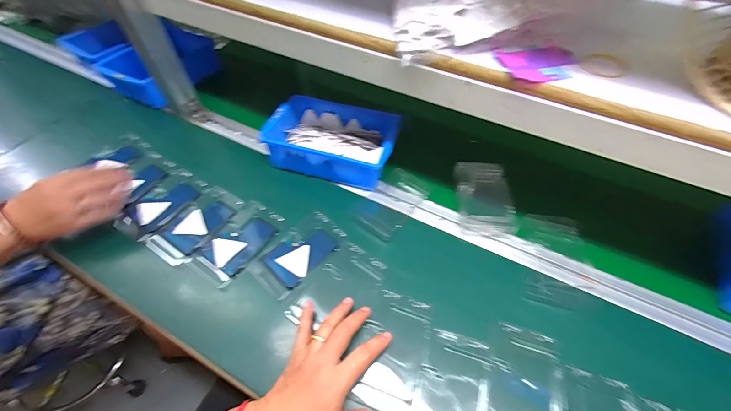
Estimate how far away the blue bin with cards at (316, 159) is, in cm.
52.4
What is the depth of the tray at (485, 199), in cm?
48.4
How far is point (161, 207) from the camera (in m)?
0.47
